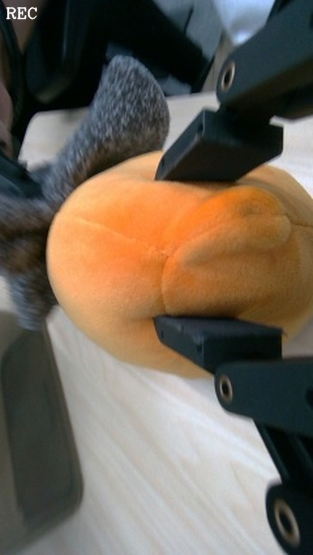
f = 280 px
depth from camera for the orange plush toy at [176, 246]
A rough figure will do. Around 3 in.
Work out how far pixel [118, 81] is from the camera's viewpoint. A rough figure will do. Around 5 in.
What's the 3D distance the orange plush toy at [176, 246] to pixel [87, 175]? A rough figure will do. Around 3 in.
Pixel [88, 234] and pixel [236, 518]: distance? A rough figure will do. Around 7 in.
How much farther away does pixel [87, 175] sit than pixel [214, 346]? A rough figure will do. Around 3 in.
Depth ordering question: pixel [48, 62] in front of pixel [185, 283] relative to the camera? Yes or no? No.
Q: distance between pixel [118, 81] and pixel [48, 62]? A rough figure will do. Around 9 in.
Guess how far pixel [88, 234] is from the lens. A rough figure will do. Around 4 in.
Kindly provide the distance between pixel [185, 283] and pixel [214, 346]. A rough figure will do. Around 1 in.
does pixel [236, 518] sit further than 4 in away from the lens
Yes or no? Yes.
